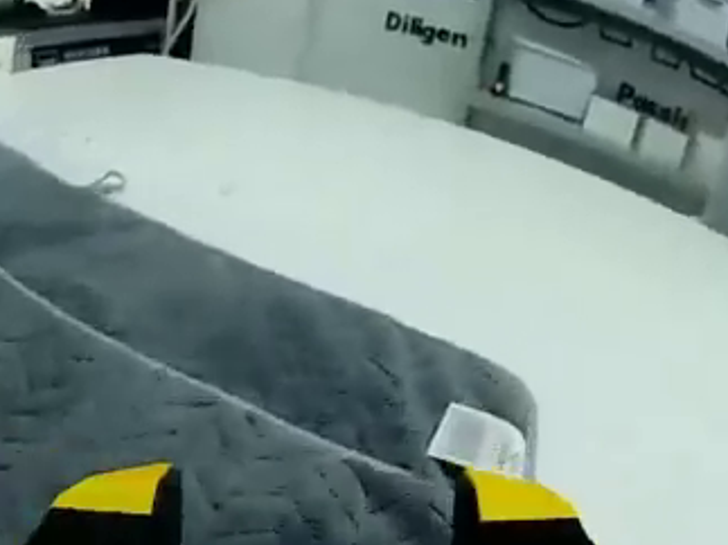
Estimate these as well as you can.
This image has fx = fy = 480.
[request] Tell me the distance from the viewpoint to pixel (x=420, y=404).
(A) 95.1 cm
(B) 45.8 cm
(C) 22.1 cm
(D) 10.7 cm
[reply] C
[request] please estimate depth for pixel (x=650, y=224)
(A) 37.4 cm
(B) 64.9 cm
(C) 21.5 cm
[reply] B
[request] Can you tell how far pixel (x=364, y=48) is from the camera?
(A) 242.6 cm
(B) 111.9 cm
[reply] A
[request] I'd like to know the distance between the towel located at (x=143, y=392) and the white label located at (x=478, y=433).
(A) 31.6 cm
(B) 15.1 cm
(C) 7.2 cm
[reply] B
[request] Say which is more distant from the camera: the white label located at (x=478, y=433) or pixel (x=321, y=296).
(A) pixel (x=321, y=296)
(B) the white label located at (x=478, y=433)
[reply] A
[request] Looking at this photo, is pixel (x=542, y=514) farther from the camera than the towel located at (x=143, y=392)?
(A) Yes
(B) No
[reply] B
